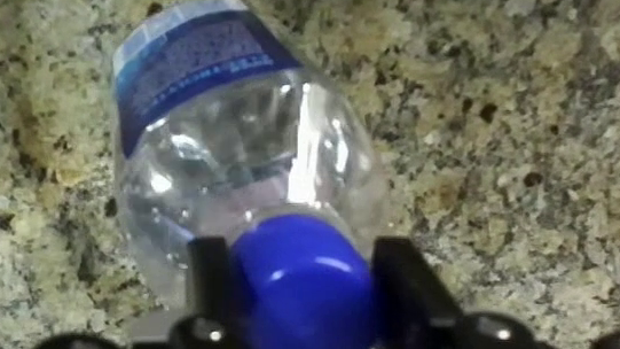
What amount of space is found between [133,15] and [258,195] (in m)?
0.15

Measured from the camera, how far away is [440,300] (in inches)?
5.79

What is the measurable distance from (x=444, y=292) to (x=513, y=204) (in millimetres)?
241

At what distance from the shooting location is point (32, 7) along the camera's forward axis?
0.965 feet

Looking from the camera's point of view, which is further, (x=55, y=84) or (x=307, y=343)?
(x=55, y=84)

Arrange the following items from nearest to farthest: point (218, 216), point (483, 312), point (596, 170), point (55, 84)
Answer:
point (483, 312) → point (218, 216) → point (55, 84) → point (596, 170)

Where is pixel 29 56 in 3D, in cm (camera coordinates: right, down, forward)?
(-10.3, -4.4, 30.0)

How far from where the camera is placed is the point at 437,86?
0.35m

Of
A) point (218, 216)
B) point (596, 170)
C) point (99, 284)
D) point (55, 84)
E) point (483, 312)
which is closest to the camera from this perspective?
point (483, 312)

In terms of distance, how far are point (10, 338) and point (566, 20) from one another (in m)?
0.26

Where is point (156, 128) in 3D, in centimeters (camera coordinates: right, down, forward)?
(-3.5, -1.1, 19.1)

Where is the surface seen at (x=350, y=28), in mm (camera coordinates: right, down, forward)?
(14, -56, 332)

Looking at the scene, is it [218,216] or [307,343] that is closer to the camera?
[307,343]

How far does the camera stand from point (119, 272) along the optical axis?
0.34 meters

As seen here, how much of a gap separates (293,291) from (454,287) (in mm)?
248

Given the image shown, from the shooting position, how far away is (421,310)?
14.6 centimetres

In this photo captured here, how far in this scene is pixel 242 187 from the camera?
178mm

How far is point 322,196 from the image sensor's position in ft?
0.59

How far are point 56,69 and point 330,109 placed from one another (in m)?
0.15

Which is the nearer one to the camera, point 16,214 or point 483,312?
point 483,312

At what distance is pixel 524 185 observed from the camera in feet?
1.25

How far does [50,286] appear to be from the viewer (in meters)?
0.34

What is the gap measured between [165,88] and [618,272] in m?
0.28
